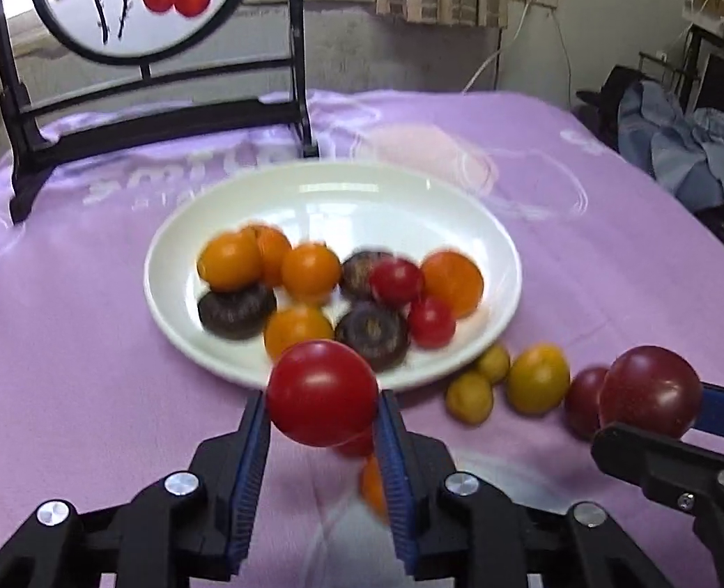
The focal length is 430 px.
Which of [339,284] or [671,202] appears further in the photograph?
[671,202]

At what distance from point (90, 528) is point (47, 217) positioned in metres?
0.415

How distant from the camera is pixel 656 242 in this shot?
14.29 inches

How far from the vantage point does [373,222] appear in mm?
350

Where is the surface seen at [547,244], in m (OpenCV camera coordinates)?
(0.163, -0.043, 0.349)

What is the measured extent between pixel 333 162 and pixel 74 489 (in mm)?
328

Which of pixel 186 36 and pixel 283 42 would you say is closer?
pixel 186 36

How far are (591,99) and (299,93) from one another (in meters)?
1.080

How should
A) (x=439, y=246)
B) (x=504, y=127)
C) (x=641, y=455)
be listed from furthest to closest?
(x=504, y=127) → (x=439, y=246) → (x=641, y=455)

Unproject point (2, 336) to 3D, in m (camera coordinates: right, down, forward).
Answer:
(-0.264, 0.032, 0.233)

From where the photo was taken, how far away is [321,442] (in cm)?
11.0

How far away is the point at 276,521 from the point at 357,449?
5.3 centimetres

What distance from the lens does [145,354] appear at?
242mm

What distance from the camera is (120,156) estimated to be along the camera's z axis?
1.439ft

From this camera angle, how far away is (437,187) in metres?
0.356

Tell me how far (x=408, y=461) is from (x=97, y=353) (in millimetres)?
234

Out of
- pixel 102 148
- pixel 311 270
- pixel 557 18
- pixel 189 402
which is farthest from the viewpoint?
pixel 557 18

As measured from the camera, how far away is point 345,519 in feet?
0.593

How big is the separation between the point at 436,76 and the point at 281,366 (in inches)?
46.40

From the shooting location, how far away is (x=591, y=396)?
0.664 ft

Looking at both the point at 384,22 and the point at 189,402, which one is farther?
the point at 384,22

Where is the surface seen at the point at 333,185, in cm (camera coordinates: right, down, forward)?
(-2.4, -9.6, 37.2)

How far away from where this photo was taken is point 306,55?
966 mm
